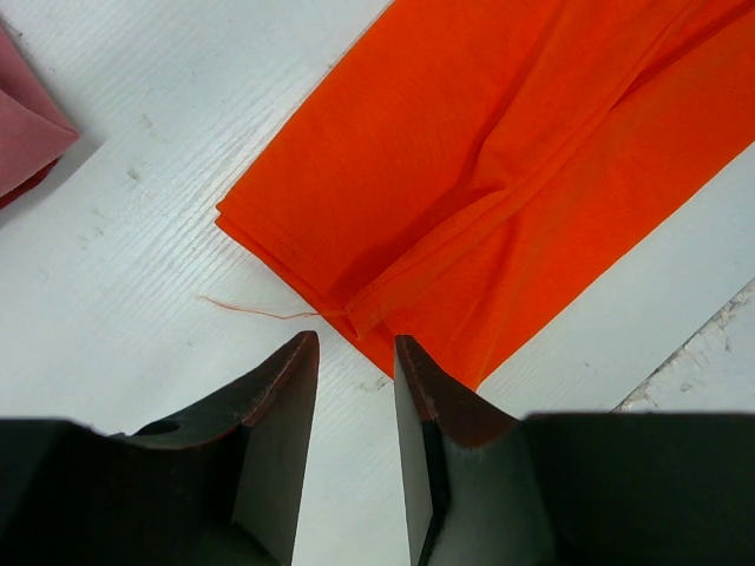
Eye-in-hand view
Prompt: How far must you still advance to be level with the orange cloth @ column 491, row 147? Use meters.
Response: Roughly 0.146 meters

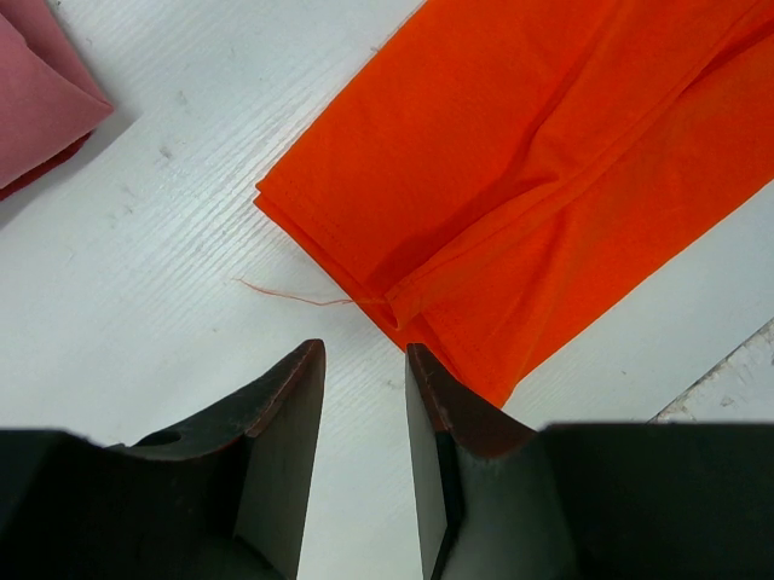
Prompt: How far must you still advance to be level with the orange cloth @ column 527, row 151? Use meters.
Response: Roughly 0.146 meters

